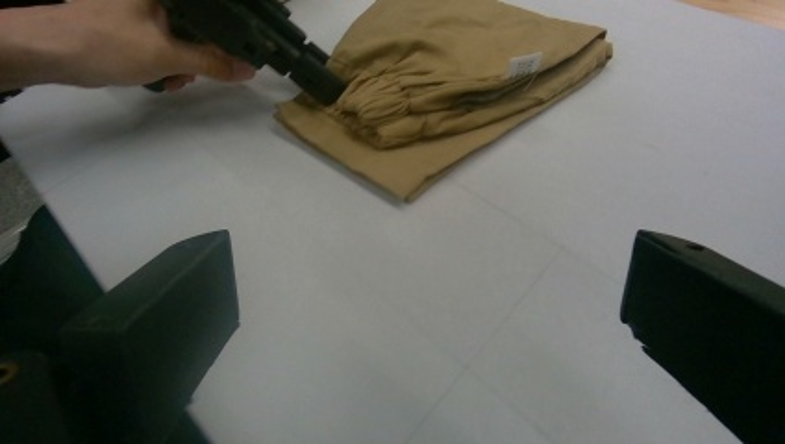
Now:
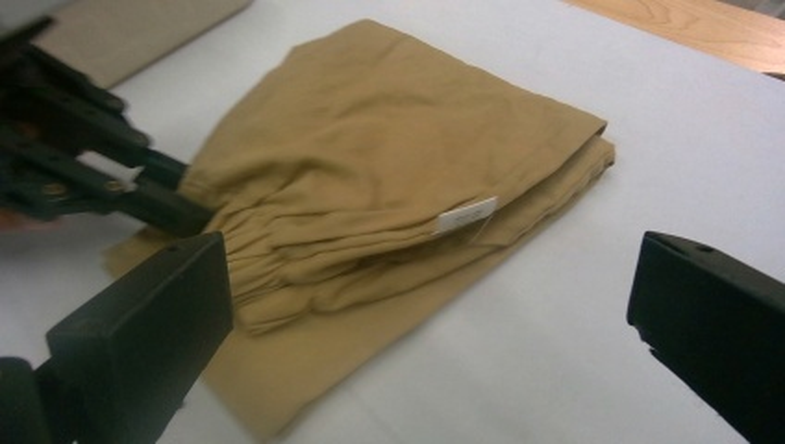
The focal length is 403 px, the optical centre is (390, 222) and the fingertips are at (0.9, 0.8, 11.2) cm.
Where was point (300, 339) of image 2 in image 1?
[415, 150]
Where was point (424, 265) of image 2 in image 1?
[493, 109]
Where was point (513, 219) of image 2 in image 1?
[548, 83]
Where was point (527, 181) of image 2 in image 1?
[557, 57]
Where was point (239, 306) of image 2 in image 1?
[379, 126]
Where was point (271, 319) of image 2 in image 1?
[398, 135]
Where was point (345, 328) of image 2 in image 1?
[444, 144]
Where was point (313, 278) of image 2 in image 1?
[428, 106]
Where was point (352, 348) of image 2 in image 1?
[451, 153]
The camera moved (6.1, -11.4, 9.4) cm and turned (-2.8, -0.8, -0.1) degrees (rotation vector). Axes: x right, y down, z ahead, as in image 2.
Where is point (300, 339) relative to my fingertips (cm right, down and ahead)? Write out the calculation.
Same point in image 1: (415, 150)
Lens distortion: small
Corrected for the turn = (415, 150) rotated by (2.8, 0.8, 0.1) degrees = (421, 129)
Parallax in y = 129 - 339 = -210 px
Pixels from centre = 129 - 222 = -93 px
Depth = (focal length * move down - pixels from centre * move ahead) / parallax = (403 * (-11.4) - (-93) * 9.4) / (-210) = (-4594.2 - (-874.2)) / (-210) = -3720 / (-210) = 17.7 cm
Right of the camera = (x - centre x) * depth / focal length = (300 - 390) * 17.7 / 403 = -4.0 cm
Down from the camera = (y - centre y) * depth / focal length = (339 - 222) * 17.7 / 403 = 5.1 cm
Offset = (right, down, depth) - fingertips = (-4.0, 5.1, 17.7) - (0.9, 0.8, 11.2) = (-4.9, 4.3, 6.5) cm
Between the fingers? no
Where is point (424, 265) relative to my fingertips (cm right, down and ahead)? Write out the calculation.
Same point in image 1: (493, 109)
Lens distortion: small
Corrected for the turn = (493, 109) rotated by (2.8, 0.8, 0.1) degrees = (501, 87)
Parallax in y = 87 - 265 = -178 px
Pixels from centre = 87 - 222 = -135 px
Depth = (focal length * move down - pixels from centre * move ahead) / parallax = (403 * (-11.4) - (-135) * 9.4) / (-178) = (-4594.2 - (-1269)) / (-178) = -3325.2 / (-178) = 18.7 cm
Right of the camera = (x - centre x) * depth / focal length = (424 - 390) * 18.7 / 403 = 1.6 cm
Down from the camera = (y - centre y) * depth / focal length = (265 - 222) * 18.7 / 403 = 2.0 cm
Offset = (right, down, depth) - fingertips = (1.6, 2.0, 18.7) - (0.9, 0.8, 11.2) = (0.7, 1.2, 7.5) cm
Between the fingers? no
